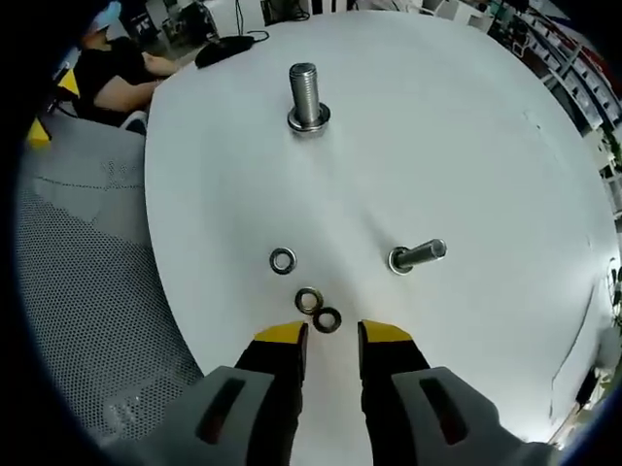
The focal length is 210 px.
Kindly provide the distance between the thin stud seen at column 418, row 256 and the spot at column 428, row 273. [centimetres] Roughly is fine. Reply in plain English.
The real-world distance between the thin stud seen at column 418, row 256 and the spot at column 428, row 273 is approximately 5 centimetres.
Kindly provide the distance between the thick threaded stud seen at column 307, row 97 and the spot at column 441, row 359. [centimetres] Roughly is fine. Reply in plain English.
The real-world distance between the thick threaded stud seen at column 307, row 97 and the spot at column 441, row 359 is approximately 23 centimetres.
Kindly provide the distance between the white round table seen at column 466, row 126 and the spot at column 200, row 283. [centimetres] Roughly is fine. Reply in plain English.
The real-world distance between the white round table seen at column 466, row 126 and the spot at column 200, row 283 is approximately 32 centimetres.
Kindly provide the distance between the spot at column 258, row 93 and the spot at column 457, row 355. [centimetres] Roughly is fine. Reply in plain English.
The real-world distance between the spot at column 258, row 93 and the spot at column 457, row 355 is approximately 33 centimetres.
Kindly provide the distance between the spot at column 210, row 178 and the spot at column 293, row 89. [centimetres] Roughly is fine. Reply in plain English.
The real-world distance between the spot at column 210, row 178 and the spot at column 293, row 89 is approximately 11 centimetres.
From where the camera is, is the spot at column 441, row 359 the more distant one compared to the thin stud seen at column 418, row 256? (Y/N)
Y
What depth does the camera see the white round table seen at column 466, row 126 at? [centimetres] Roughly is fine. Reply in plain English.
Looking through the camera, the white round table seen at column 466, row 126 is about 17 centimetres away.
